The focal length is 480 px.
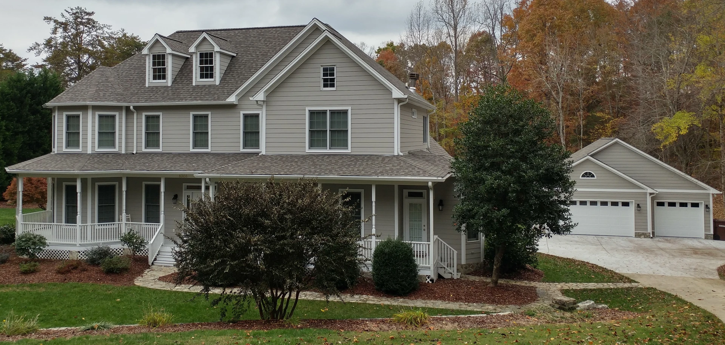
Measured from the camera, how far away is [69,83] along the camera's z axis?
42375mm

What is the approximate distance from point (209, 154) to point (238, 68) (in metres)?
3.96

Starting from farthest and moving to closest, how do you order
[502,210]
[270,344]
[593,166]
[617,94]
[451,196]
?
[617,94], [593,166], [451,196], [502,210], [270,344]

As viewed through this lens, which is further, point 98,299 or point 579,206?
point 579,206

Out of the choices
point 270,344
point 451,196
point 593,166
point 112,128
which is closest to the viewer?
point 270,344

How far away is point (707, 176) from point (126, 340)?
35182 millimetres

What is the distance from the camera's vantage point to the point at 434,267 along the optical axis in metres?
14.7

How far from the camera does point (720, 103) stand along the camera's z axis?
28297 millimetres

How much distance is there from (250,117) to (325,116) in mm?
3372

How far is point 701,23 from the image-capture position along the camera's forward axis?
25.4 m

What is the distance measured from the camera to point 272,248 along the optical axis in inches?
363

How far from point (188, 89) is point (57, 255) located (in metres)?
7.75

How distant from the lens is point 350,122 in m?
16.6

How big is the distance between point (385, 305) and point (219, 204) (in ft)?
17.0

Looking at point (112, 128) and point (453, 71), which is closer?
point (112, 128)

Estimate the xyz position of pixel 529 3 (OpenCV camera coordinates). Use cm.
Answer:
(1335, -1352, 3844)

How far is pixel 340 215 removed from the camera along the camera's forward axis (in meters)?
10.0

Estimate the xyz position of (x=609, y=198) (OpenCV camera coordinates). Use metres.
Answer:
(12.71, 1.34, 24.78)

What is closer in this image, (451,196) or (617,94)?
(451,196)

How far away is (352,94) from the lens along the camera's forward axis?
54.3 feet

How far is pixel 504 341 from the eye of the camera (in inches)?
331

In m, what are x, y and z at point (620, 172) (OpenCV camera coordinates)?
(13.14, 0.02, 24.52)

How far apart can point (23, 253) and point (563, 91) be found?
34.7 meters
